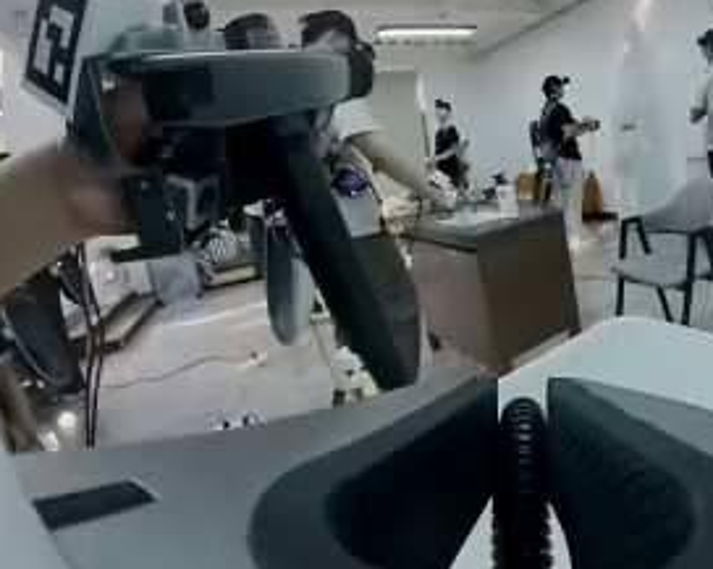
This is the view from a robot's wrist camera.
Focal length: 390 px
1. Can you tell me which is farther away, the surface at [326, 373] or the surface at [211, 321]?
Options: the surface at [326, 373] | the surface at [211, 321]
the surface at [211, 321]
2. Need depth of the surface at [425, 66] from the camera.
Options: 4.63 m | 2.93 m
4.63 m
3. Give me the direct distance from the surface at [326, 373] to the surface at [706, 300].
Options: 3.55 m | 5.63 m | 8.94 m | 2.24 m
2.24 m
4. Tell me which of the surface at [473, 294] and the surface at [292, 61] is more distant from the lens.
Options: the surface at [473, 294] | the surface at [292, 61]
the surface at [473, 294]
